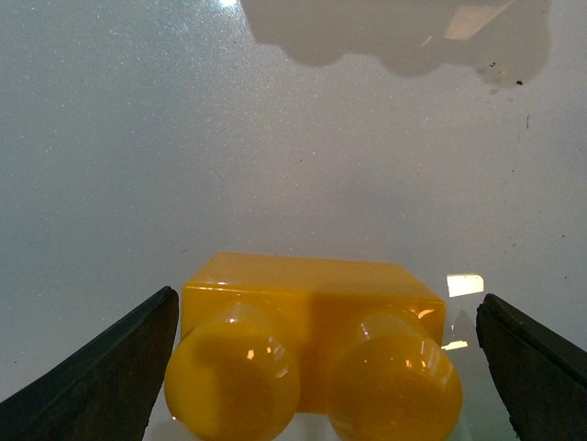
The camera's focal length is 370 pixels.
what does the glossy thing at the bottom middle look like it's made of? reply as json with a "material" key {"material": "plastic"}
distance camera the yellow block at 313,308
In m, please. No need to be exact. 0.08
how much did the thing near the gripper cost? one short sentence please i can't tell its price from a photo.
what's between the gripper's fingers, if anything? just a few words a shiny orange-yellow block
How far is the spot at 233,384 from me, looking through this camera (m)? No need to be exact. 0.07
